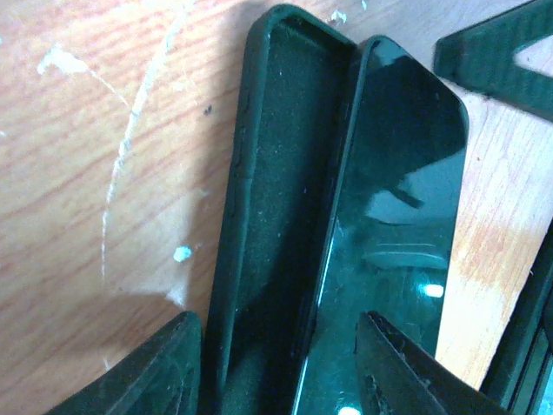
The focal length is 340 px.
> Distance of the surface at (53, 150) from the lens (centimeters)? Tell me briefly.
Looking through the camera, the surface at (53, 150) is about 7.8 cm away.
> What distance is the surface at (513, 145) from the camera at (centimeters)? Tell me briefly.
From the viewpoint of this photo, the surface at (513, 145) is 24.1 cm away.
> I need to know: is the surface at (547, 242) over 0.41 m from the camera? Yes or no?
No
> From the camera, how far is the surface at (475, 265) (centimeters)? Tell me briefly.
Seen from the camera, the surface at (475, 265) lies at a depth of 20.3 cm.
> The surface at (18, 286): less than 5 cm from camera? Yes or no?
No
